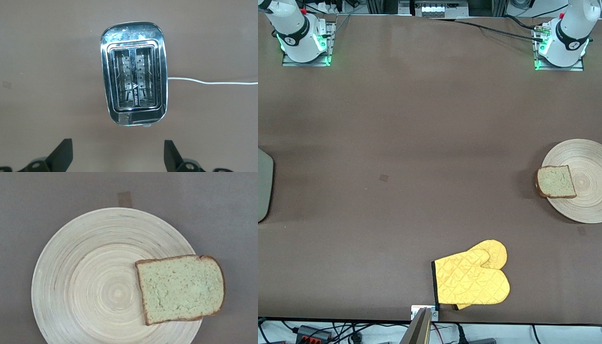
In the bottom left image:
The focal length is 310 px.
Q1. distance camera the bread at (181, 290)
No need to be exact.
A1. ~53 cm

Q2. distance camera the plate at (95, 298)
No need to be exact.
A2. ~57 cm

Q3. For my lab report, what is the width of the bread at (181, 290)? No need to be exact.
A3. ~14 cm

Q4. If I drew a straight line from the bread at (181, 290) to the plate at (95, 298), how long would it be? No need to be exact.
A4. ~16 cm

